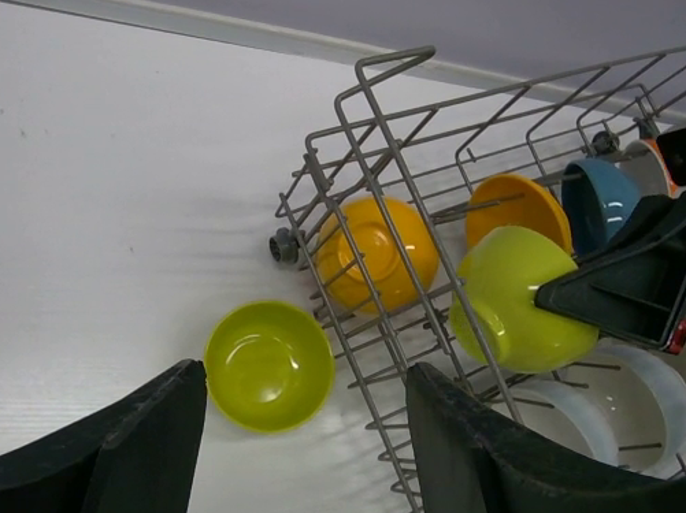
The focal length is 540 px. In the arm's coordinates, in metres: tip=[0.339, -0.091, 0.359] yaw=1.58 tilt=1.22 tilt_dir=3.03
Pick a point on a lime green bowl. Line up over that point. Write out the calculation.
Lime green bowl: pixel (267, 361)
Spot straight below the gripper: (196, 443)
Gap right in the image: about 0.059 m
Gap up in the image: about 0.073 m
Image right, in the arm's axes = (cos(yaw), sin(yaw)) = (cos(1.58), sin(1.58)) = (-0.009, 1.000)
Image up, in the arm's axes = (-sin(yaw), cos(yaw)) = (-1.000, -0.009)
Move = gap right * image right + gap up * image up = 0.059 * (-0.009, 1.000) + 0.073 * (-1.000, -0.009) = (-0.074, 0.058) m
Target = tip + move = (0.339, -0.091) + (-0.074, 0.058) = (0.265, -0.033) m
Length of the move = sqrt((-0.074)^2 + 0.058^2) = 0.094 m
Lined up before the move (within 0.02 m)? 0.094 >= 0.02, so no
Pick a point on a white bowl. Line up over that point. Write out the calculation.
White bowl: pixel (642, 396)
Spot straight below the gripper: (196, 443)
Gap right in the image: about 0.361 m
Gap up in the image: about 0.037 m
Image right, in the arm's axes = (cos(yaw), sin(yaw)) = (cos(1.58), sin(1.58)) = (-0.009, 1.000)
Image up, in the arm's axes = (-sin(yaw), cos(yaw)) = (-1.000, -0.009)
Move = gap right * image right + gap up * image up = 0.361 * (-0.009, 1.000) + 0.037 * (-1.000, -0.009) = (-0.040, 0.361) m
Target = tip + move = (0.339, -0.091) + (-0.040, 0.361) = (0.299, 0.270) m
Length of the move = sqrt((-0.040)^2 + 0.361^2) = 0.363 m
Lined up before the move (within 0.02 m)? 0.363 >= 0.02, so no
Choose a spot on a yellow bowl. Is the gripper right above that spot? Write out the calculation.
Yellow bowl: pixel (533, 341)
Spot straight below the gripper: (196, 443)
Gap right in the image: about 0.195 m
Gap up in the image: about 0.056 m
Image right, in the arm's axes = (cos(yaw), sin(yaw)) = (cos(1.58), sin(1.58)) = (-0.009, 1.000)
Image up, in the arm's axes = (-sin(yaw), cos(yaw)) = (-1.000, -0.009)
Move = gap right * image right + gap up * image up = 0.195 * (-0.009, 1.000) + 0.056 * (-1.000, -0.009) = (-0.058, 0.194) m
Target = tip + move = (0.339, -0.091) + (-0.058, 0.194) = (0.281, 0.103) m
Length of the move = sqrt((-0.058)^2 + 0.194^2) = 0.202 m
Lined up (within 0.02 m)? 0.202 >= 0.02, so no
